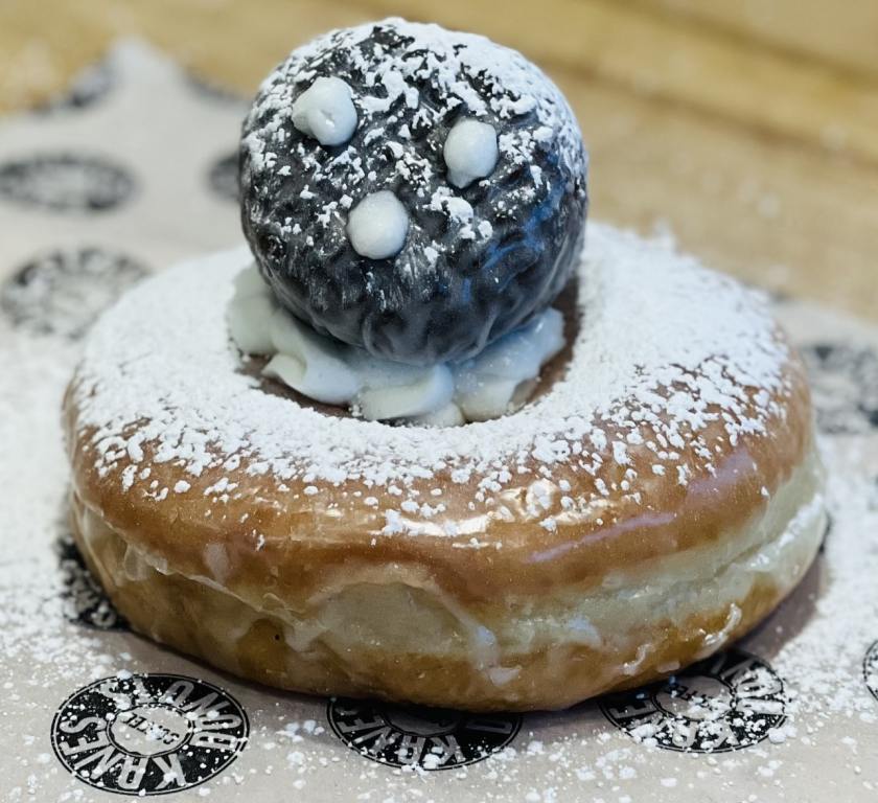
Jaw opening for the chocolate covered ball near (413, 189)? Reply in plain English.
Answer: 48mm, roughly.
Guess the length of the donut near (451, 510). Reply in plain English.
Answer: It measures roughly 101mm.
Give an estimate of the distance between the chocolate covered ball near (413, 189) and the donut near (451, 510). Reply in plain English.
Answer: Roughly 43mm.
